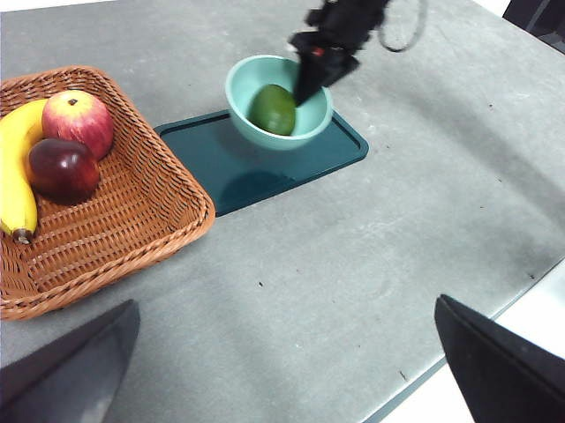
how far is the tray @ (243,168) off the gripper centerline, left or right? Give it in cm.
5.9 cm left
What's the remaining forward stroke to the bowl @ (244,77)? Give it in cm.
40.6 cm
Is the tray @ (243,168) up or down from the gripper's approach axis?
down
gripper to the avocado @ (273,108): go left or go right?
left
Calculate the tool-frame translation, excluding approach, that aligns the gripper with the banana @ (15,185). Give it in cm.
25.7 cm left, then 3.8 cm down
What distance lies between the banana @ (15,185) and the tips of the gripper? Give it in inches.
14.3 in
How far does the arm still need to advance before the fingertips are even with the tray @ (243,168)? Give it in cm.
38.7 cm
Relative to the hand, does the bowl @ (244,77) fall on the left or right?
left
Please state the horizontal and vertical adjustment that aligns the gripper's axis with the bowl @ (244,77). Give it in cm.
5.4 cm left, then 5.4 cm up
